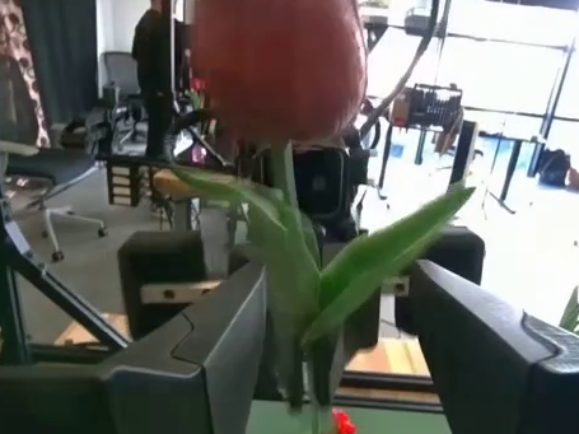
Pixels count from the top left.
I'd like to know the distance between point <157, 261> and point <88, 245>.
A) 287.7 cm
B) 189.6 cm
A
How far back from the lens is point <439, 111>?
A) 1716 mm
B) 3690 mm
B
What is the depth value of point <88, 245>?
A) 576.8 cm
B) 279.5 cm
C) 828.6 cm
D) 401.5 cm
B
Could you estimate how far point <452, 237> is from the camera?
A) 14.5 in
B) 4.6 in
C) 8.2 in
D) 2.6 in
C
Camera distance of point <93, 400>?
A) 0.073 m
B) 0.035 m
B
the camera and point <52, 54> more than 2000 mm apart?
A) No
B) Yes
B
